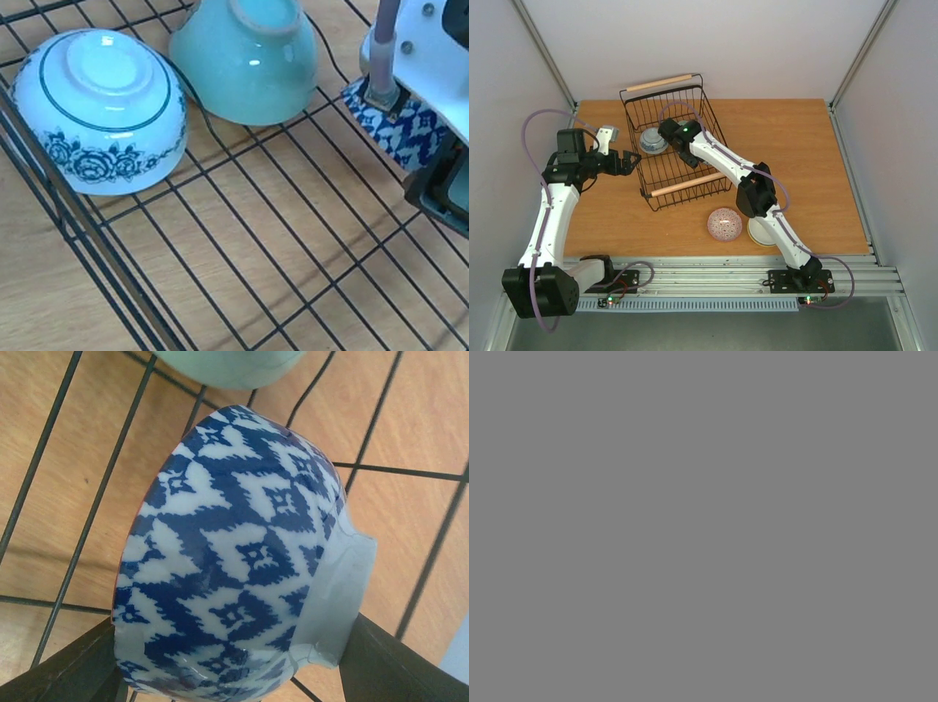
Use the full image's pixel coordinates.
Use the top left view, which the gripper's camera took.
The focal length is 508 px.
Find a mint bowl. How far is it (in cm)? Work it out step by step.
Pixel: (246, 53)
Endpoints: (195, 93), (306, 18)
Size in pixels = sqrt((306 - 195)**2 + (93 - 18)**2) = 134 px
True size ~ 9.7 cm
Distance from the camera = focal length * true size / size in pixels = 508 * 9.7 / 134 = 36.8 cm
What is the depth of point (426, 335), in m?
0.378
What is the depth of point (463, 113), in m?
0.229
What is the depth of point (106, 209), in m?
0.337
